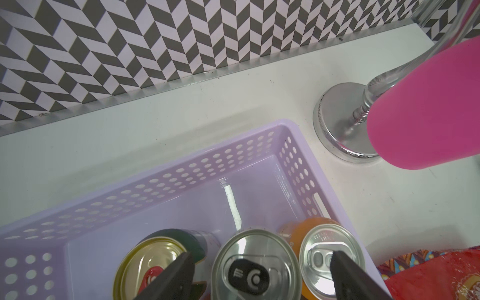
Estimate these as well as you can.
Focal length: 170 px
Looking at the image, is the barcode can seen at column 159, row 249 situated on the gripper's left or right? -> left
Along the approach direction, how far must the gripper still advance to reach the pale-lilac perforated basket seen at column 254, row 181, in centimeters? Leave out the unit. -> 15.8
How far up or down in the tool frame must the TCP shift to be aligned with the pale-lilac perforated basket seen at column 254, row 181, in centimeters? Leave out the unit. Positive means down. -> 6.1
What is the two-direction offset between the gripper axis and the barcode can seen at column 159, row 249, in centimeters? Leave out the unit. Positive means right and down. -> (-7.1, 2.6)
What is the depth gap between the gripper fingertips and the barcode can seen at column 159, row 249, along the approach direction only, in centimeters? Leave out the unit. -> 2.2
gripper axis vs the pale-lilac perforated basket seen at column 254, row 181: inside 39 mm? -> no
